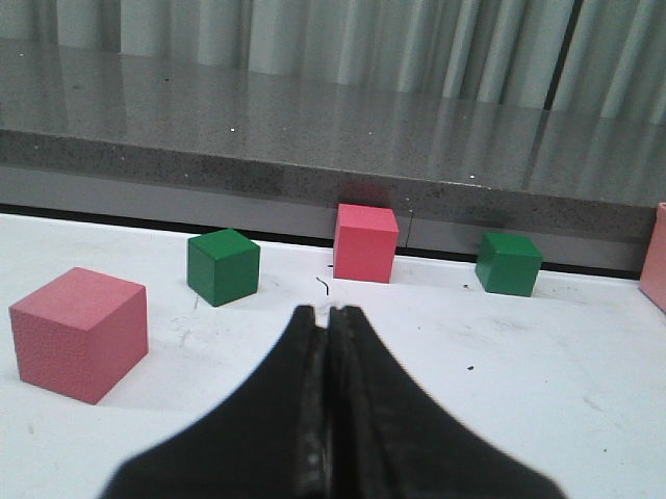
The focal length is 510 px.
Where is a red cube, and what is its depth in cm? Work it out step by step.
Location: (366, 229)
Endpoints: (361, 279), (369, 207)
Size in the image = sqrt((369 - 361)^2 + (279 - 207)^2) = 72 px
Real size ≈ 7.8 cm
Distance from the camera = focal length * real size / size in the image = 510 * 7.8 / 72 = 55.2 cm
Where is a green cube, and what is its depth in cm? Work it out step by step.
Location: (223, 259)
Endpoints: (223, 230), (223, 304)
Size in the image = 304 - 230 = 74 px
Real size ≈ 7.0 cm
Distance from the camera = focal length * real size / size in the image = 510 * 7.0 / 74 = 48.2 cm
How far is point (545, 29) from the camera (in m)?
1.103
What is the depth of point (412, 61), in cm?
112.4
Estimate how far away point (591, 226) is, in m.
0.579
